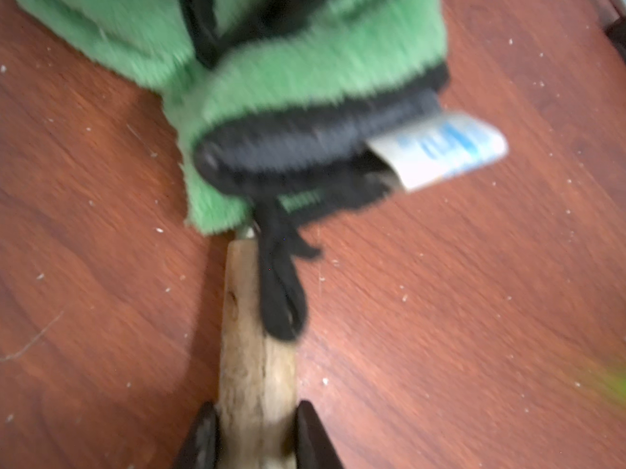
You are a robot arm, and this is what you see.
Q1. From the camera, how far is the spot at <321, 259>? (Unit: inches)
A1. Seen from the camera, the spot at <321, 259> lies at a depth of 4.7 inches.

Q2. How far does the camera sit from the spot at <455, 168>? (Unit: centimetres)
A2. From where the picture was taken, the spot at <455, 168> is about 8.4 centimetres away.

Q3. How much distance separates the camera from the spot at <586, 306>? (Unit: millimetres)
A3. Relative to the camera, the spot at <586, 306> sits at a depth of 184 millimetres.

